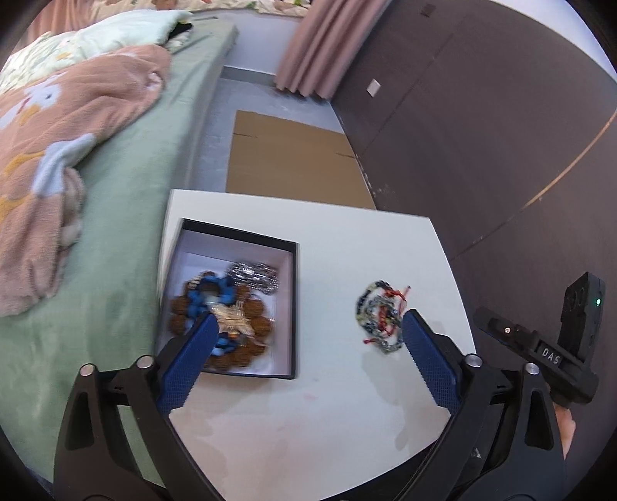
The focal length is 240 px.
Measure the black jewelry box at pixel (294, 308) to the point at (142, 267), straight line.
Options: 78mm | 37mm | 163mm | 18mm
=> 163mm
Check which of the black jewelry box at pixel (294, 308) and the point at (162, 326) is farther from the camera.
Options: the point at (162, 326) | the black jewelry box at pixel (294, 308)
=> the black jewelry box at pixel (294, 308)
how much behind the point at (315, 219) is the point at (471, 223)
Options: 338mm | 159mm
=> 338mm
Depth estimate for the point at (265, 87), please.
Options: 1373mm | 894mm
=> 1373mm
